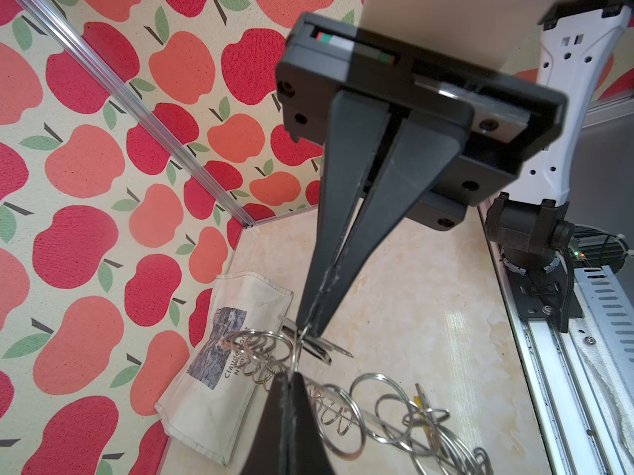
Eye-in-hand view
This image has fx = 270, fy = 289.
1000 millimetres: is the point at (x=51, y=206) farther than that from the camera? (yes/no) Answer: no
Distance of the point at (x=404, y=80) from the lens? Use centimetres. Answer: about 9 centimetres
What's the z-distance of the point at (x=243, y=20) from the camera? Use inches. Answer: about 21 inches
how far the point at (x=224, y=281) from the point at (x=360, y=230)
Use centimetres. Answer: about 75 centimetres
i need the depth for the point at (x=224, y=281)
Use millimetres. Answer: about 767 millimetres
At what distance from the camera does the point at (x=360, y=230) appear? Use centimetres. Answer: about 9 centimetres
